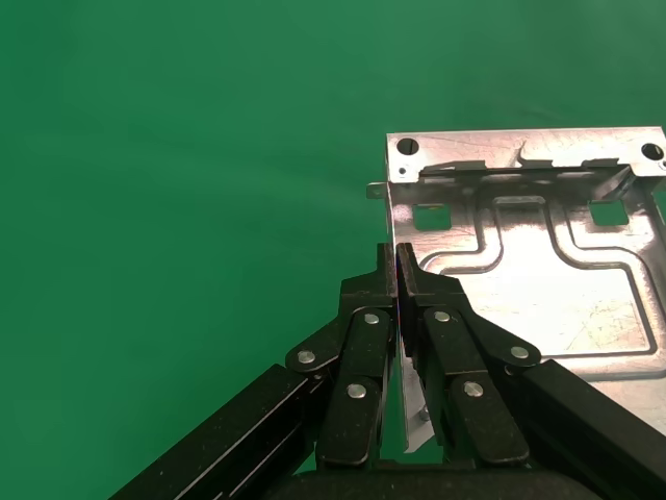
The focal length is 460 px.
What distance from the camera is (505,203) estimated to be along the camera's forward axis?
0.582ft

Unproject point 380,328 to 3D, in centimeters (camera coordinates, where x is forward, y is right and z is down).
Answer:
(10.9, 1.2, 1.9)

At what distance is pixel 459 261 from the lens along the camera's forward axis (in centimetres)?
17.0

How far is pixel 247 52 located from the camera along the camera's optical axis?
292mm

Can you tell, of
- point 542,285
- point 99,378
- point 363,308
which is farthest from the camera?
point 99,378

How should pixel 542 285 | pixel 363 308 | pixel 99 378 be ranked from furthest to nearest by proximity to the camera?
pixel 99 378, pixel 542 285, pixel 363 308

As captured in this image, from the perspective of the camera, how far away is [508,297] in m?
0.16

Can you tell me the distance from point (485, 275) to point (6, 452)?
0.851 ft

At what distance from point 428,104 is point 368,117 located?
38 millimetres

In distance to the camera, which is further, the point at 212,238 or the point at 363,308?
the point at 212,238

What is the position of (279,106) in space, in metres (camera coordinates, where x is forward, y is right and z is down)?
(0.286, -0.033, -0.089)

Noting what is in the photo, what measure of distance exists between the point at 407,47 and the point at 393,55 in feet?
0.04

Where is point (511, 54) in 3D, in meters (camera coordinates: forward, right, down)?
(0.283, 0.115, -0.126)

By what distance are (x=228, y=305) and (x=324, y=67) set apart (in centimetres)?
15.8

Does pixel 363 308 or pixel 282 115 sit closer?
pixel 363 308

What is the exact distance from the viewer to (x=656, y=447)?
0.07 meters

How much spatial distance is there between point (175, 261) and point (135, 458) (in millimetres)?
106

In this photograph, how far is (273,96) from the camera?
0.29 meters

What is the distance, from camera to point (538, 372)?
0.295 ft

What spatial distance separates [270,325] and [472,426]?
19.1cm

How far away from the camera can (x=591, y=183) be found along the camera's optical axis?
0.17 metres

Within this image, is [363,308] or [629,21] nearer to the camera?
[363,308]

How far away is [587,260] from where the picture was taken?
0.17m
